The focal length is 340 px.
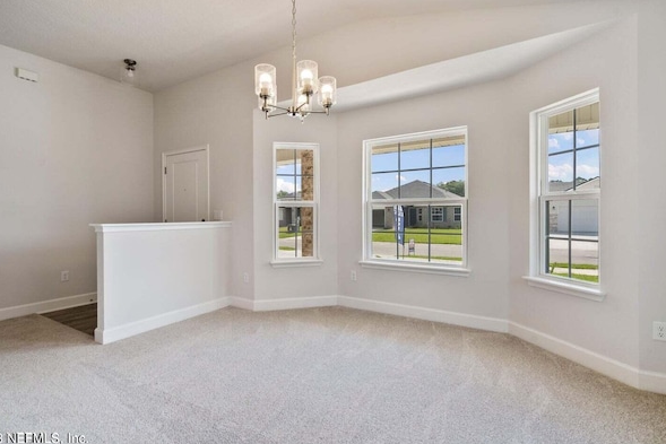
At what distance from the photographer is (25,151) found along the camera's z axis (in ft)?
12.2

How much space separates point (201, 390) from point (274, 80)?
84.4 inches

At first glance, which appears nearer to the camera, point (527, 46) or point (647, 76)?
point (647, 76)

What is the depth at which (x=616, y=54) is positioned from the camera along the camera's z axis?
7.92 feet

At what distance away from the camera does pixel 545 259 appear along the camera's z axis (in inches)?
121

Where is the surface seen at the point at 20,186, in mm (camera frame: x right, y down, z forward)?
(-3517, -394, 3689)

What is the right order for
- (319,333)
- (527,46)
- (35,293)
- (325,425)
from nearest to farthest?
(325,425) → (527,46) → (319,333) → (35,293)

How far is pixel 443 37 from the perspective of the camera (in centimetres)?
290

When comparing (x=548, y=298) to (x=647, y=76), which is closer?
(x=647, y=76)

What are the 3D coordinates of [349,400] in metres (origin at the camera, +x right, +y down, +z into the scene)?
(0.10, 1.10, 2.10)

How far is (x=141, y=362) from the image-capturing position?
2.59 metres

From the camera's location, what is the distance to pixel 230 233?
4184 millimetres

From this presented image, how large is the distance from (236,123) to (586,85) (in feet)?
11.2

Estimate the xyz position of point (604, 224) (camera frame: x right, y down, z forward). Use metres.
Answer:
(1.97, 0.02, 2.53)

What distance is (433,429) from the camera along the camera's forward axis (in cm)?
184

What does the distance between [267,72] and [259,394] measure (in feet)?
6.95

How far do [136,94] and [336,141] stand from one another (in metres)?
3.00

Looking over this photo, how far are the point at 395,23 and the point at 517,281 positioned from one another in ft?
8.77

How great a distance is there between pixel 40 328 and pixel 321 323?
2.83 meters

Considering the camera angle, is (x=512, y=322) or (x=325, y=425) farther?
(x=512, y=322)

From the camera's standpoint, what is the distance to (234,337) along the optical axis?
314cm

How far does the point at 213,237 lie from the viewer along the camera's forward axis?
400 centimetres

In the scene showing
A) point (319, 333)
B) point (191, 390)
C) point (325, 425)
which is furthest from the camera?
point (319, 333)
